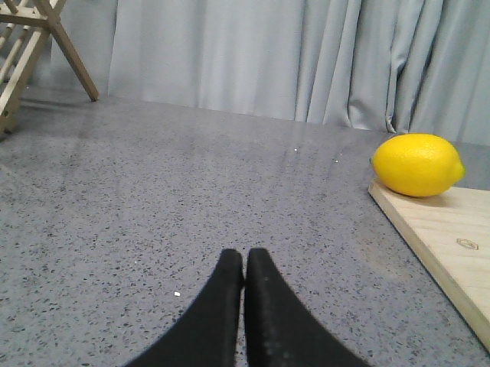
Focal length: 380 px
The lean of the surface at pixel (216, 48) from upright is 3 deg.
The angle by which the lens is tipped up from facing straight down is 67 deg.
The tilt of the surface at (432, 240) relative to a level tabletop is 0 deg.
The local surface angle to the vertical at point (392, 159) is 14 deg.
